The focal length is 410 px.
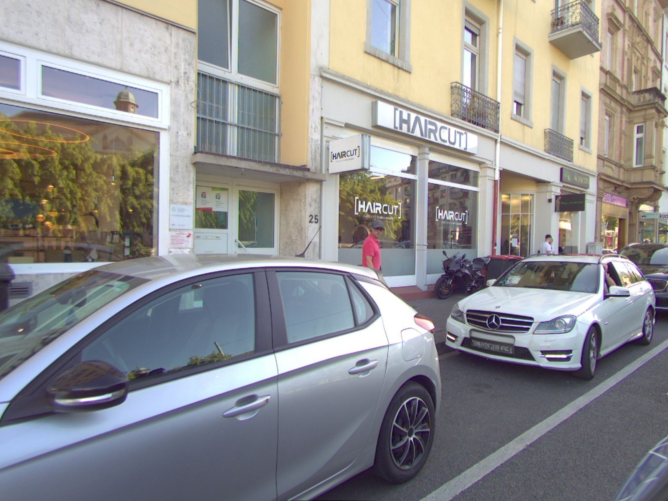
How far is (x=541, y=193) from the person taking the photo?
15.5m

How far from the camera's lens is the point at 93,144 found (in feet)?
32.4

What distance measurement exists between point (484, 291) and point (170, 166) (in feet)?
16.0

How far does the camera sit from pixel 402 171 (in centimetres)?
978

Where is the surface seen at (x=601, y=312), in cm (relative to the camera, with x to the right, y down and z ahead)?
(327, 73, 512)

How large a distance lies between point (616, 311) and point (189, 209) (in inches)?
257

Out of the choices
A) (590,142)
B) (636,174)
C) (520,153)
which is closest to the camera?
(520,153)

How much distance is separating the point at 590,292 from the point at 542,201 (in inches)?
446

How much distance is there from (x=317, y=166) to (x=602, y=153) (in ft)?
53.2

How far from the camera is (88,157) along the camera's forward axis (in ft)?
33.7

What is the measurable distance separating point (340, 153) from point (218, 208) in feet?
8.02

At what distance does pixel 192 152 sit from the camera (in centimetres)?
618

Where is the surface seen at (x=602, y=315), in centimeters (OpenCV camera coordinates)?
(325, 76, 508)

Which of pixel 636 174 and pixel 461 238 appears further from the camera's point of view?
pixel 636 174

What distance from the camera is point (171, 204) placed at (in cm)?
606

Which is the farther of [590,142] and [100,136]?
[590,142]

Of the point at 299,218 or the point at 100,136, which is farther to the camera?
the point at 100,136

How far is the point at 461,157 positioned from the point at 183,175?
7963 mm

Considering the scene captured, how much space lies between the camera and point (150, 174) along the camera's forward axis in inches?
262

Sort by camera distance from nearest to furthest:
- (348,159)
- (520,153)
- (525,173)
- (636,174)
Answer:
(348,159) < (520,153) < (525,173) < (636,174)

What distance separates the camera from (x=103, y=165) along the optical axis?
9.25 m

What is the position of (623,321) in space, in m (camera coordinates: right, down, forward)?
(3.92, 0.93, 5.69)

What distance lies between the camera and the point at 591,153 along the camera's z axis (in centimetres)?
1748
